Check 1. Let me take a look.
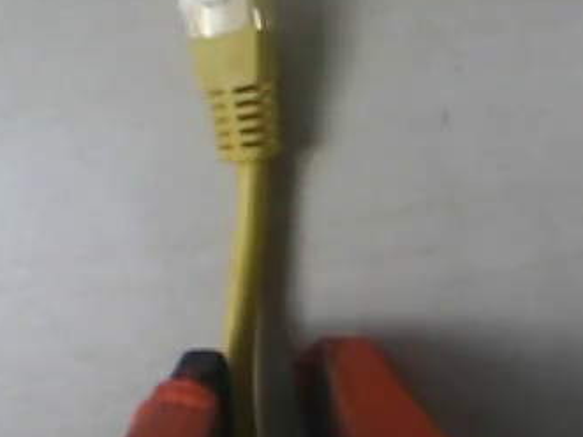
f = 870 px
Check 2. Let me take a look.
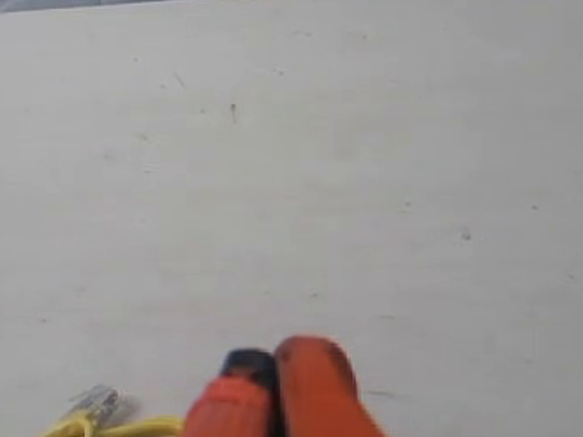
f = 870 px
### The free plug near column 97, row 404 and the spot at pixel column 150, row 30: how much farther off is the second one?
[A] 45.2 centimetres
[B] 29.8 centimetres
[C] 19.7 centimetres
B

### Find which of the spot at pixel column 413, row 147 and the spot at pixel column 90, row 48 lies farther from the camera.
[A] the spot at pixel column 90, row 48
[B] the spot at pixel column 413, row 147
A

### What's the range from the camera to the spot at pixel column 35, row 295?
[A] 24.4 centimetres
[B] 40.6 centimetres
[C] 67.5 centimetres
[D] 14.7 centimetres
B

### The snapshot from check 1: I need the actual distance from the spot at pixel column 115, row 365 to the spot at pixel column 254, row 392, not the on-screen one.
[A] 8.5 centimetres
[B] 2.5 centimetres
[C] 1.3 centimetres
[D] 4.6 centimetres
B

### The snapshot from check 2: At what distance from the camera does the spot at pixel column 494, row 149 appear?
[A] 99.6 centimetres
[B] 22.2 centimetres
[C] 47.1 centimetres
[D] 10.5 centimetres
C

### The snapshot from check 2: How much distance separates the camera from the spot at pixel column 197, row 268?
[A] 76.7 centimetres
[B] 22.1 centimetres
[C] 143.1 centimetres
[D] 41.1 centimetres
D

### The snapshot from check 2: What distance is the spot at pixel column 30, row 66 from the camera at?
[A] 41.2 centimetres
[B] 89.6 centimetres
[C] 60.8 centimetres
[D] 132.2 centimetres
C

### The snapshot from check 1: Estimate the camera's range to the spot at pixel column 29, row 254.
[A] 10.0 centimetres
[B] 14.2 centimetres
B

